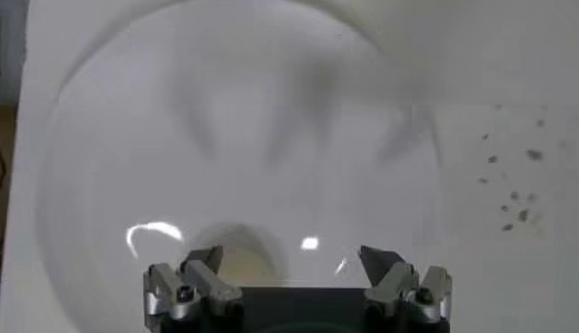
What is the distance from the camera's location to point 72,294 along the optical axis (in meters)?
0.28

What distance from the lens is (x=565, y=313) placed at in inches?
13.93

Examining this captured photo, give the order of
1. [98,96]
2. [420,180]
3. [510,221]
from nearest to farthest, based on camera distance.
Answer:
[98,96]
[420,180]
[510,221]

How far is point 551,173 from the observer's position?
1.121ft

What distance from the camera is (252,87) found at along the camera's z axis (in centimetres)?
29.5

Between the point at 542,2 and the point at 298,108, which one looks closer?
the point at 298,108

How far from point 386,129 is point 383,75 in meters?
0.04

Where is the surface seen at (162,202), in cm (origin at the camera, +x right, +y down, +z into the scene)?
(-10.5, 3.0, 29.5)

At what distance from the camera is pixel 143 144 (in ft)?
0.94

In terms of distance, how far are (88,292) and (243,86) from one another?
0.21m

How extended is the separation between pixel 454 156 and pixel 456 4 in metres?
0.13

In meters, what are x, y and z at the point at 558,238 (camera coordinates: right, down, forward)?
(0.253, 0.068, 0.347)

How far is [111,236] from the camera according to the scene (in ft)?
0.95

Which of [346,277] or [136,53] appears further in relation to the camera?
[346,277]

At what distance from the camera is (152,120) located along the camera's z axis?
28.6 centimetres

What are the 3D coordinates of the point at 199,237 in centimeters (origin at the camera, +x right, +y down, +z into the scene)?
(-7.7, 6.0, 30.2)

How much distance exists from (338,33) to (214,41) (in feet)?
0.32

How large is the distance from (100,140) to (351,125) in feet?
0.66

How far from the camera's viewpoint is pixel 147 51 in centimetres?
27.0

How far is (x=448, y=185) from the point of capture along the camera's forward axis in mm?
330

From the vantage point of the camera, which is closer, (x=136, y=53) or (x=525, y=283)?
(x=136, y=53)

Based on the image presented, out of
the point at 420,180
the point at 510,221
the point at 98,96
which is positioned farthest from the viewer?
the point at 510,221

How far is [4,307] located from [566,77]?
52.7 cm
